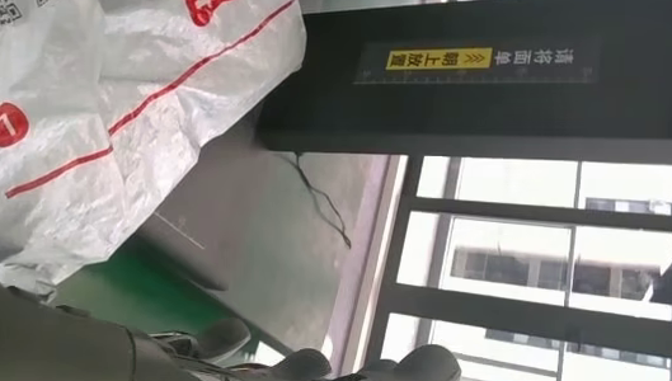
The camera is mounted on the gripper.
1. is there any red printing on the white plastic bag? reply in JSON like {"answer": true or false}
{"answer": true}
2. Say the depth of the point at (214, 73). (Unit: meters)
0.371
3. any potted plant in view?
No, no potted plant.
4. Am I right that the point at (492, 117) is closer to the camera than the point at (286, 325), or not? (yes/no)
yes
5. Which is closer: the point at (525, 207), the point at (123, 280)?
point at (123, 280)
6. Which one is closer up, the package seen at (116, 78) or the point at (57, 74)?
point at (57, 74)
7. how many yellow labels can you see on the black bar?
There is one yellow label on the black bar.
